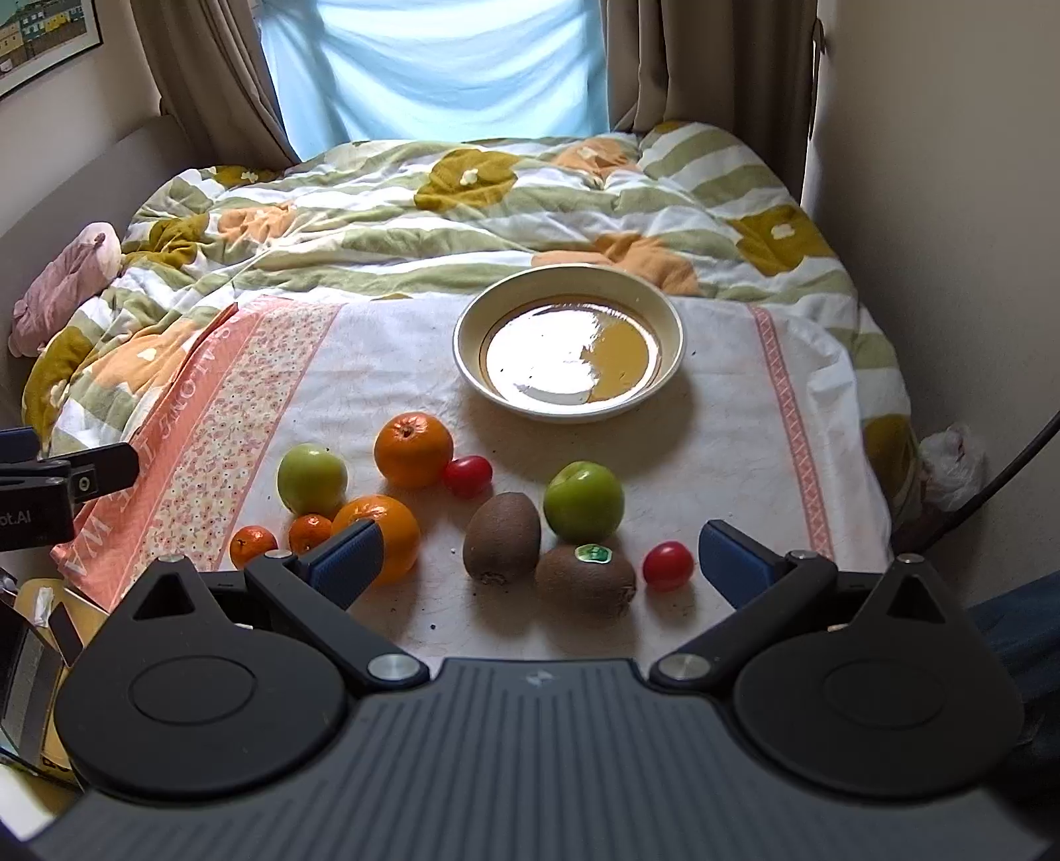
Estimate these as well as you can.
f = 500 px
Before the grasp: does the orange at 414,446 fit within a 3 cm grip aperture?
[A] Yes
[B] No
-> [B] No
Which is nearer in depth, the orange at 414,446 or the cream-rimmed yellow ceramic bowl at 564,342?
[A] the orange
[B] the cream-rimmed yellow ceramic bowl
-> [A] the orange
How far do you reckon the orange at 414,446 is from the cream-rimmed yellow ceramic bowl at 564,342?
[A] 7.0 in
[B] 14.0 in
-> [A] 7.0 in
